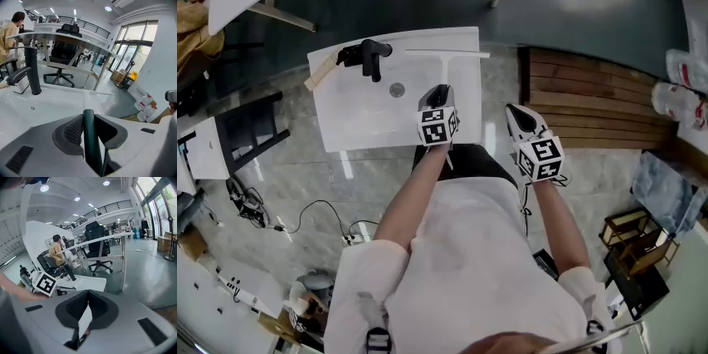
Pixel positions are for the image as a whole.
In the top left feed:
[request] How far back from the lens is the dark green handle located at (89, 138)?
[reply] 0.2 ft
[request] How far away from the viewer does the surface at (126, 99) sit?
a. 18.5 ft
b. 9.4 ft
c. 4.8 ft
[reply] c
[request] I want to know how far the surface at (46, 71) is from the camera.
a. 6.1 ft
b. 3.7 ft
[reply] b
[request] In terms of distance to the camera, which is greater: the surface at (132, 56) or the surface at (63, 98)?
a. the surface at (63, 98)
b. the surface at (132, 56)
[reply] b
